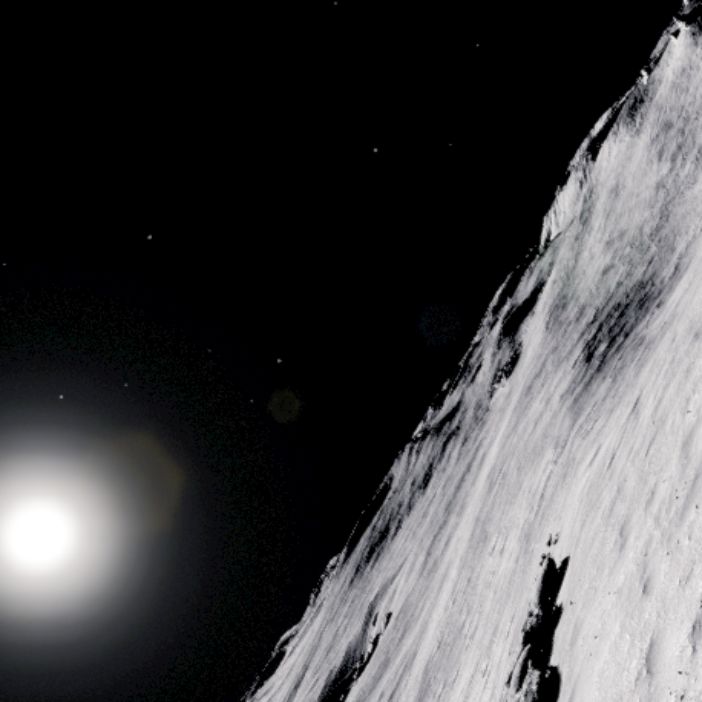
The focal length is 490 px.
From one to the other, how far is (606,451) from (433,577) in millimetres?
62213

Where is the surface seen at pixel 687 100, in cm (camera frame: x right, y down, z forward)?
(4732, -3478, 7006)

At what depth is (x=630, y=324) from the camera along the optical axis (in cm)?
3161

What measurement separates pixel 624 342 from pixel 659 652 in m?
27.3

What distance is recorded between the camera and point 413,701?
123 feet

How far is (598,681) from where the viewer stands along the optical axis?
649 centimetres

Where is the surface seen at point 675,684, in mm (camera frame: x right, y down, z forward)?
(3081, 3165, 4490)

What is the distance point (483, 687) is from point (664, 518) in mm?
19611

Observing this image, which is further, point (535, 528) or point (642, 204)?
point (642, 204)

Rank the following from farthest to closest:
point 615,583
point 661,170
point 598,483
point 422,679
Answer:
point 661,170 → point 422,679 → point 598,483 → point 615,583

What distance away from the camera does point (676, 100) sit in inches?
3113

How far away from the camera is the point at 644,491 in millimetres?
8943

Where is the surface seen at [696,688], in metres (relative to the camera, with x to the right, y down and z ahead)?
(3.00, 2.94, 4.11)

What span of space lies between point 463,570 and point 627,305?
25307 mm

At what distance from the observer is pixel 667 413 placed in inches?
403

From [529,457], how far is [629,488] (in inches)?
1055

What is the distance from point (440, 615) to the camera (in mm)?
42865

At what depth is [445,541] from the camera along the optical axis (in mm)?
77832

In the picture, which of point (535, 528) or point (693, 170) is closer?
point (535, 528)

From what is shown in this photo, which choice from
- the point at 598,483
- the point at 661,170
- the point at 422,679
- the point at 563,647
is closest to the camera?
the point at 563,647

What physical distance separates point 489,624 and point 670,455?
69.9 feet

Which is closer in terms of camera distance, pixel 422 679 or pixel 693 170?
pixel 422 679

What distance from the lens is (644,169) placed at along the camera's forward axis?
77.8 meters
